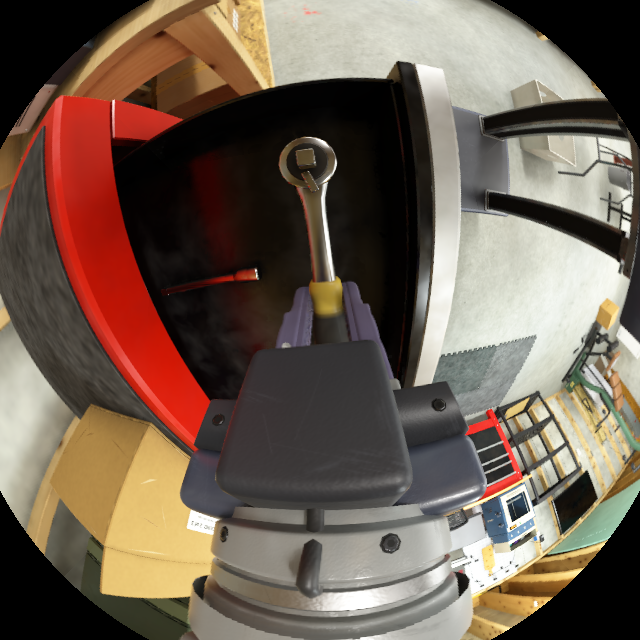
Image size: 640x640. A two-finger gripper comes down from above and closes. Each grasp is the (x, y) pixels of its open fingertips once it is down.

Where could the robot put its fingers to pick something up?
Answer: [[223, 260], [233, 291]]

